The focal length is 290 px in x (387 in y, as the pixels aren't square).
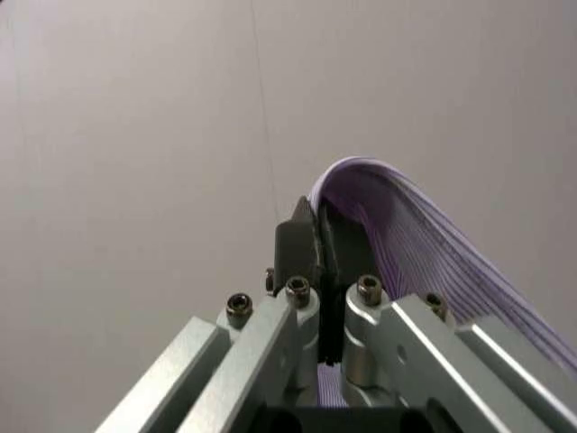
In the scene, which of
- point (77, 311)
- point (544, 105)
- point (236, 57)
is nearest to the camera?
point (544, 105)

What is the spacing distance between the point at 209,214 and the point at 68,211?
0.659 m

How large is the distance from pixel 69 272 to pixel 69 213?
163 mm

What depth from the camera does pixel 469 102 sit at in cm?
51.1

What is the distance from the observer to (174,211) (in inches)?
32.53

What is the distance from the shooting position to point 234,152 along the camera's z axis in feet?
2.415

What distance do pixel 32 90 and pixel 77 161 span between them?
15.07 inches

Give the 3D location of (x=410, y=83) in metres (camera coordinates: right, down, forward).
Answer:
(0.238, -0.193, 0.555)

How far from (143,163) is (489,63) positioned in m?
0.872

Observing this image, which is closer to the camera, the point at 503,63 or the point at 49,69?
the point at 503,63

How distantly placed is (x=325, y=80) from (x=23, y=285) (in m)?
1.386

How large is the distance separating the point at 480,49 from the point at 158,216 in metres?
0.823

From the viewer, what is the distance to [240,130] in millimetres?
729

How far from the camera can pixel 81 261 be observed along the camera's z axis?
101.9 centimetres

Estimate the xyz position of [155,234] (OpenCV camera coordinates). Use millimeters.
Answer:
(-384, 36, 857)

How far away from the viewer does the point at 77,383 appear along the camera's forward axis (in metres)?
1.032

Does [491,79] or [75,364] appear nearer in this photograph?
[491,79]

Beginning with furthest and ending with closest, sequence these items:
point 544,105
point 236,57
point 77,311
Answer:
point 77,311 > point 236,57 > point 544,105

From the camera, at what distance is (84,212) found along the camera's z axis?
1011mm

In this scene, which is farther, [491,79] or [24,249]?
[24,249]

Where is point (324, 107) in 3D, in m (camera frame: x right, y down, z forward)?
(0.082, -0.180, 0.633)

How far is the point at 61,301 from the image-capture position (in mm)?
1081

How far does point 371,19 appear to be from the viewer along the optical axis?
590 millimetres
